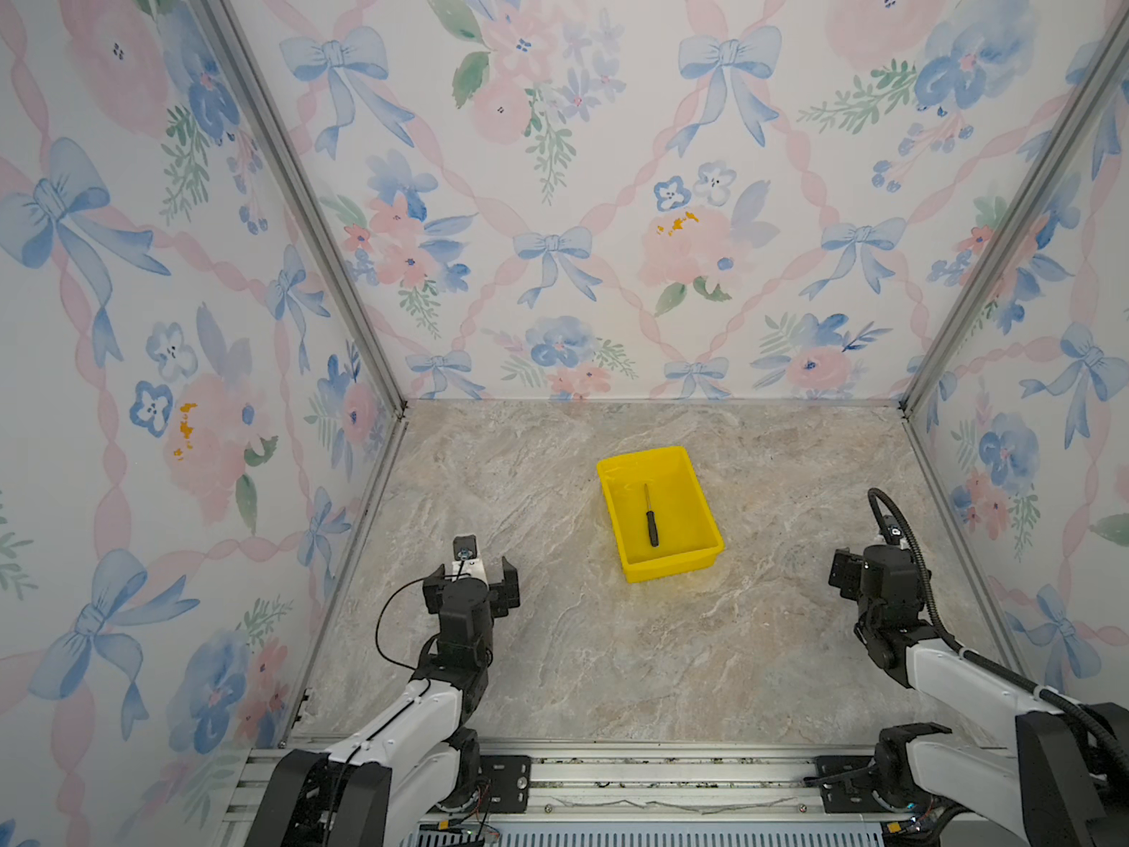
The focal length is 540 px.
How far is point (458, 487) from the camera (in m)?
1.087
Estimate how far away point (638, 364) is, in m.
1.181
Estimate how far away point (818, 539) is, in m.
1.005
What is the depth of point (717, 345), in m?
1.145
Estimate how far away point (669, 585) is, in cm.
95.0
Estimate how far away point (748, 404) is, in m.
1.228
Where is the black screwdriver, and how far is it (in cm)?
(651, 514), 102.6 cm
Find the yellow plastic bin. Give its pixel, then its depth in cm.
(690, 538), 98.8 cm
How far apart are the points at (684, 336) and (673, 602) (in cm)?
54.6
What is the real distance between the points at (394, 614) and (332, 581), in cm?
18.3
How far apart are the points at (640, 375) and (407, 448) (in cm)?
53.2
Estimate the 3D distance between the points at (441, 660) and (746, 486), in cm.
65.7
